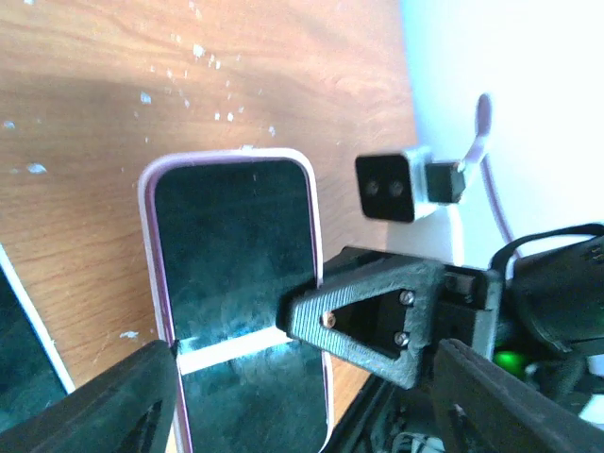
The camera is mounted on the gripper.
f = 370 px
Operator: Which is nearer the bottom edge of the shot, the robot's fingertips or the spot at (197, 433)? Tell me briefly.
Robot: The spot at (197, 433) is closer to the bottom edge than the robot's fingertips.
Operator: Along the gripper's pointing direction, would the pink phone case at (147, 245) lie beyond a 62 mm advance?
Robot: no
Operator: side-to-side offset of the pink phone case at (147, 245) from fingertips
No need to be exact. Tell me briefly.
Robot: I'd say 55 mm to the left.
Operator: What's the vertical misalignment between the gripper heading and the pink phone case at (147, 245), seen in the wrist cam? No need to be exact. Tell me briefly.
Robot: Offset is 12 mm up.
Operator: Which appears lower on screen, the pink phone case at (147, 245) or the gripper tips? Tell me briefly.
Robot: In the 2D image, the gripper tips appear lower than the pink phone case at (147, 245).
